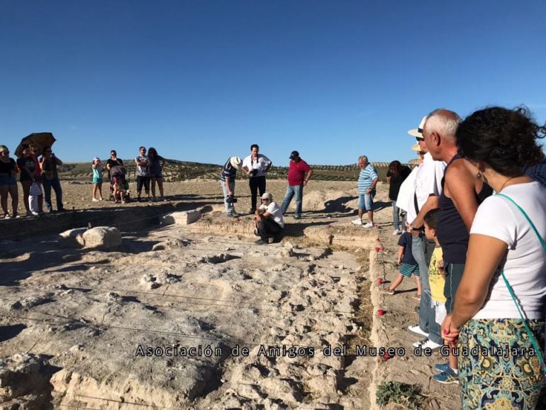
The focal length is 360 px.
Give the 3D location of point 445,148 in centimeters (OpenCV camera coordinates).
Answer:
(102, -33, 215)

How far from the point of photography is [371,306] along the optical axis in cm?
405

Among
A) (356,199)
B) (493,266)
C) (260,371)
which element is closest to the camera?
(493,266)

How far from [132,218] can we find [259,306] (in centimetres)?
649

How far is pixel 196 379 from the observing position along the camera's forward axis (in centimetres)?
261

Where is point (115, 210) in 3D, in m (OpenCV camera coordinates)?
(-4.17, 0.14, 9.57)

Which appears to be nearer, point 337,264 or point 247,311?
point 247,311

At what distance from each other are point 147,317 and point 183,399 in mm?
1400

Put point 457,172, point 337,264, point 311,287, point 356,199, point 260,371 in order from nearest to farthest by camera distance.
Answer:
point 457,172 → point 260,371 → point 311,287 → point 337,264 → point 356,199

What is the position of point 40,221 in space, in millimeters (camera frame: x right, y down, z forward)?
(-5122, 368, 7988)

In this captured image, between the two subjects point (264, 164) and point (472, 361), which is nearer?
point (472, 361)

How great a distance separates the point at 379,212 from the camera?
9.62 metres

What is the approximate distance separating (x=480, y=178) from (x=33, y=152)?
9351mm

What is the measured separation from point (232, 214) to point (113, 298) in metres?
4.99

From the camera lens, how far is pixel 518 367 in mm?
1355

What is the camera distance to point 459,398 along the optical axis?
2.28 metres

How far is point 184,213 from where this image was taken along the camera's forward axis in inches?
362

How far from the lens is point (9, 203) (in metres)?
10.6

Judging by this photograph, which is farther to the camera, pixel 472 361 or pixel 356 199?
pixel 356 199

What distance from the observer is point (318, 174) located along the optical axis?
38.4 m

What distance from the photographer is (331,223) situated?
327 inches

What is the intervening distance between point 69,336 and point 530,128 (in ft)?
11.7

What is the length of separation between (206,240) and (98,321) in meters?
4.08
